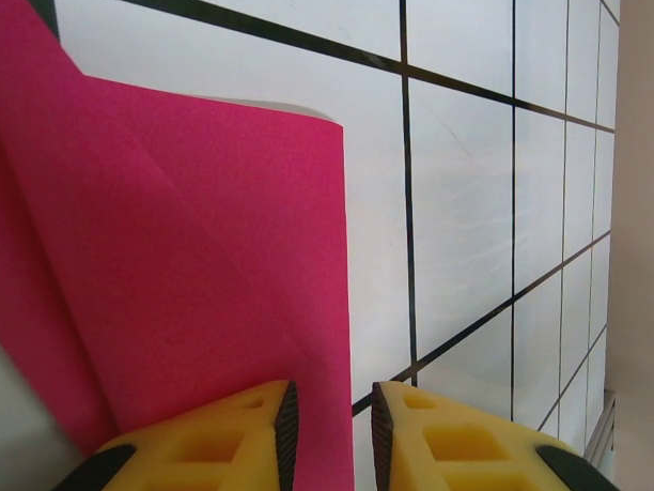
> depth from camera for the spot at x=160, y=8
Roughly 7.5 centimetres.
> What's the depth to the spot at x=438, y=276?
Roughly 15.8 centimetres.
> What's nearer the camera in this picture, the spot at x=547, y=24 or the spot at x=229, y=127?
The spot at x=229, y=127.
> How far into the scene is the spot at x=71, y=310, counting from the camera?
Roughly 6.5 centimetres.
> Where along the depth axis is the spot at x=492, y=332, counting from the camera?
Roughly 20.1 centimetres.
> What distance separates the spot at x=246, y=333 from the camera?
Roughly 8.7 centimetres.
